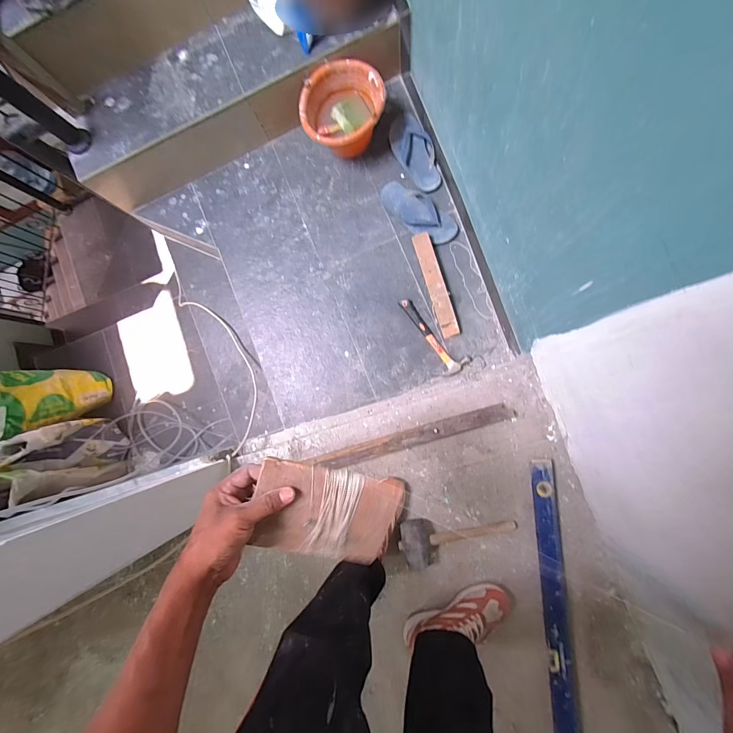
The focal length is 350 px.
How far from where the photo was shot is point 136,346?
65.99 inches

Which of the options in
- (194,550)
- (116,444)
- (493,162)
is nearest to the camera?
(194,550)

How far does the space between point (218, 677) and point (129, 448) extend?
1056mm

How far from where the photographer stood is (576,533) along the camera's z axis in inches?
36.27

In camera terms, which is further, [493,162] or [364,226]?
[364,226]

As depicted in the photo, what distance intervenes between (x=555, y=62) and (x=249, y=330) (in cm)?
102.8

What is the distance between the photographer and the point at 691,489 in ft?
1.663

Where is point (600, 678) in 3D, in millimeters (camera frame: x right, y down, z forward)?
(592, 789, 893)

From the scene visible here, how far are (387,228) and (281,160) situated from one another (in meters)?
0.460

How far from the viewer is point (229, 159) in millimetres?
1274

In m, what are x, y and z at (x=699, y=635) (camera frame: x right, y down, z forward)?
(0.589, 0.476, 0.624)

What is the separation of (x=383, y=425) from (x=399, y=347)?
0.276 metres

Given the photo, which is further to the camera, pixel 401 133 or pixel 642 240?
pixel 401 133

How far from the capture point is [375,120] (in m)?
1.055

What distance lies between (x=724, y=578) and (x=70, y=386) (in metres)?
2.066

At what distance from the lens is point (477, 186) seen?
931mm

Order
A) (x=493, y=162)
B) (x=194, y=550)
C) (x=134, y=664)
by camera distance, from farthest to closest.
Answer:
(x=493, y=162) → (x=194, y=550) → (x=134, y=664)

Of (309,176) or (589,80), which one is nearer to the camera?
(589,80)

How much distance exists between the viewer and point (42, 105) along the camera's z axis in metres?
1.013

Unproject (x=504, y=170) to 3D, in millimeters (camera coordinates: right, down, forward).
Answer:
(296, -422, 760)

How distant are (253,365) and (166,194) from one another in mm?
704

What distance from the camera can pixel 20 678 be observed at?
1.092m

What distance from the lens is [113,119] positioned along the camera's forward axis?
1113 millimetres
